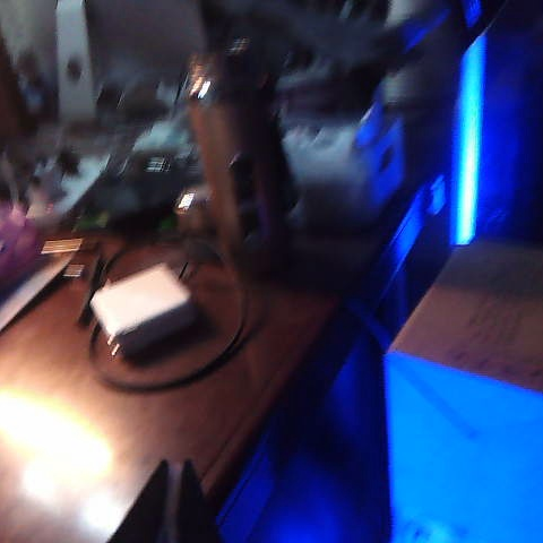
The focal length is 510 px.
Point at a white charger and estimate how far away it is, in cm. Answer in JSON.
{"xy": [146, 306], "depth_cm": 46.8}
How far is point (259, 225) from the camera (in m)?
0.502
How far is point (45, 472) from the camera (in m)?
0.362
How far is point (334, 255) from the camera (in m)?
0.535
